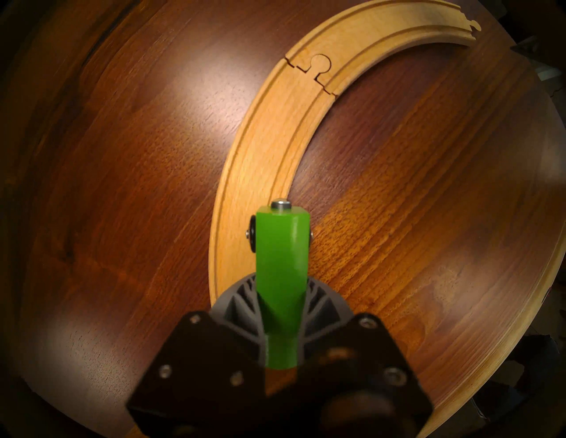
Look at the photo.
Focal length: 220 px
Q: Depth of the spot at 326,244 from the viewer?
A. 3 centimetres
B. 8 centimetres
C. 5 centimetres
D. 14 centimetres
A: D
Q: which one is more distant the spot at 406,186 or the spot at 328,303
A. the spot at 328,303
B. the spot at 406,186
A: B
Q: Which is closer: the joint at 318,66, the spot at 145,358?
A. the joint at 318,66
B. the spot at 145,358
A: A
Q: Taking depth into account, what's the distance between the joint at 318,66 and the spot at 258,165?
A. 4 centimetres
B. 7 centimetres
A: B
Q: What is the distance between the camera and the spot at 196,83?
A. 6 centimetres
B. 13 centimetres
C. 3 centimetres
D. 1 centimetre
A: B
